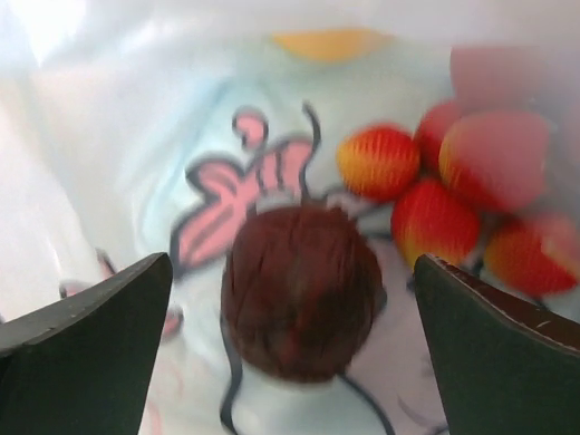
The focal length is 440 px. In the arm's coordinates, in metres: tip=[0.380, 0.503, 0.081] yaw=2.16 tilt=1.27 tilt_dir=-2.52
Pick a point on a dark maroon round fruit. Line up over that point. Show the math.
Dark maroon round fruit: at (301, 291)
Where the gripper would land: (293, 268)
Gap right in the image ~ 0.003 m
Gap up in the image ~ -0.008 m
Image right, in the arm's axes = (cos(yaw), sin(yaw)) = (cos(2.16), sin(2.16)) = (-0.556, 0.831)
Image up, in the arm's axes = (-sin(yaw), cos(yaw)) = (-0.831, -0.556)
Move = gap right * image right + gap up * image up = 0.003 * (-0.556, 0.831) + (-0.008) * (-0.831, -0.556) = (0.005, 0.007) m
New position = tip + move = (0.380, 0.503) + (0.005, 0.007) = (0.385, 0.510) m
Distance to move = sqrt(0.005**2 + 0.007**2) = 0.009 m
Lined up before the move (within 0.02 m)? 0.009 < 0.02, so yes
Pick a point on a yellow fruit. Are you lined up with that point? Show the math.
Yellow fruit: at (334, 45)
Where the gripper would land: (293, 268)
Gap right in the image ~ 0.018 m
Gap up in the image ~ 0.138 m
Image right, in the arm's axes = (cos(yaw), sin(yaw)) = (cos(2.16), sin(2.16)) = (-0.556, 0.831)
Image up, in the arm's axes = (-sin(yaw), cos(yaw)) = (-0.831, -0.556)
Move = gap right * image right + gap up * image up = 0.018 * (-0.556, 0.831) + 0.138 * (-0.831, -0.556) = (-0.125, -0.062) m
New position = tip + move = (0.380, 0.503) + (-0.125, -0.062) = (0.255, 0.441) m
Distance to move = sqrt((-0.125)**2 + (-0.062)**2) = 0.140 m
Lined up (within 0.02 m)? 0.140 >= 0.02, so no
